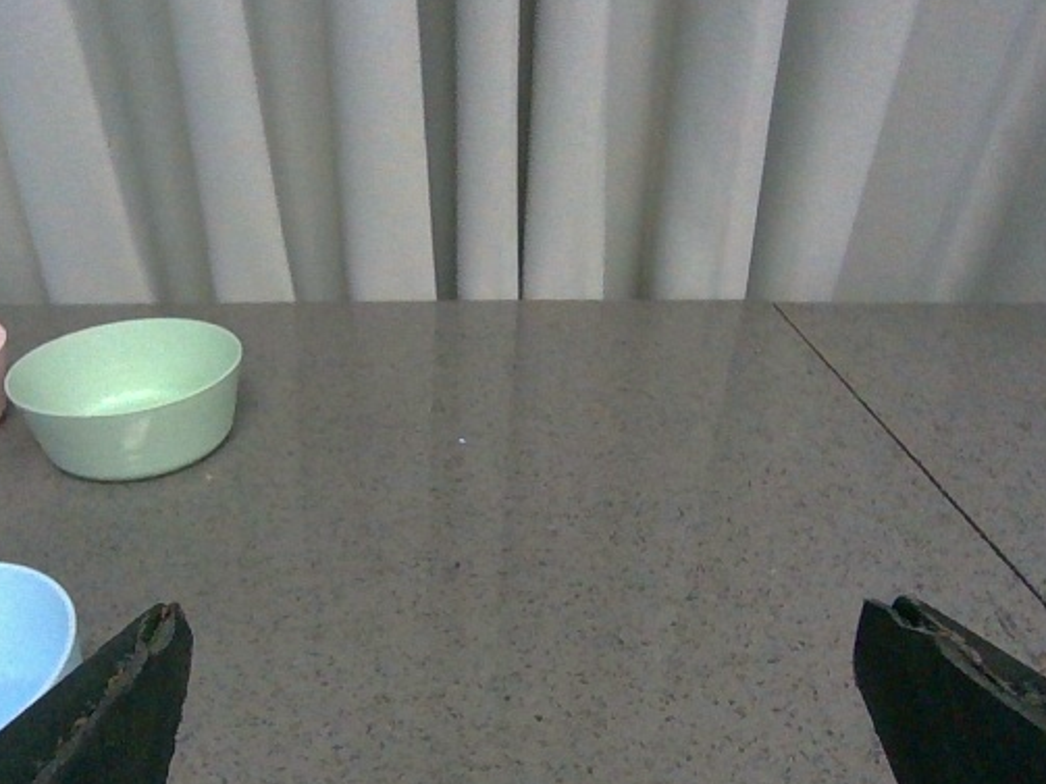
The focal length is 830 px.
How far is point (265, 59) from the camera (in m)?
0.56
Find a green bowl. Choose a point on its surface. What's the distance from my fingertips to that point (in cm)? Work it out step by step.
Where the fingertips would meet: at (498, 619), depth ≈ 10.0 cm
Green bowl: at (96, 429), depth ≈ 38.2 cm
Forward = object depth - fingertip depth = 38.2 - 10.0 = 28.2 cm
Right of the fingertips ≈ -16.4 cm
Down from the fingertips ≈ -2.5 cm
Distance = sqrt(forward^2 + right^2 + down^2) = sqrt(28.2^2 + (-16.4)^2 + (-2.5)^2) = 32.7 cm
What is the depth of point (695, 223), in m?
0.61
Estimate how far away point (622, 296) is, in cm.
65.8
